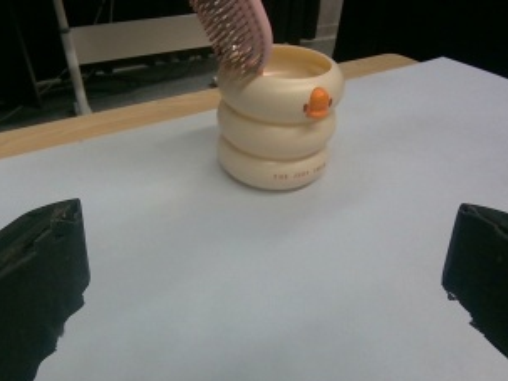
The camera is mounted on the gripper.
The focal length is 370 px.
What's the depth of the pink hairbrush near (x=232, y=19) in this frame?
Its depth is about 23.1 centimeters.
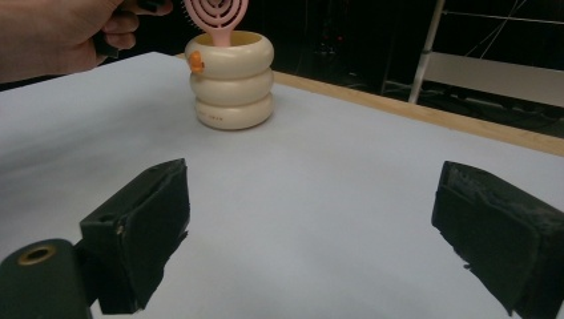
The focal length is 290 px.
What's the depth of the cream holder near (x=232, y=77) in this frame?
Its depth is about 31.5 centimeters.
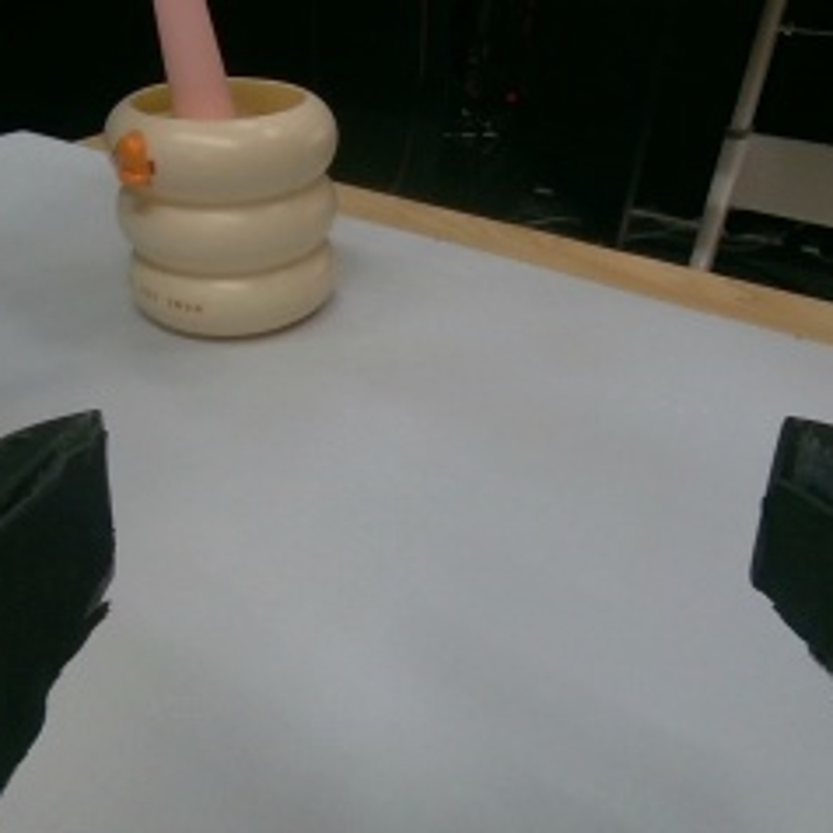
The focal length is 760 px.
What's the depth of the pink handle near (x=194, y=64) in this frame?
Its depth is about 31.8 centimeters.
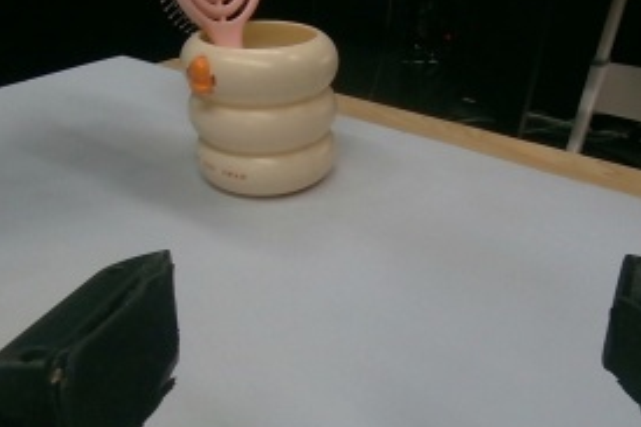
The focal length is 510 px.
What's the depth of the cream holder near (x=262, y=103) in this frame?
Its depth is about 31.1 centimeters.
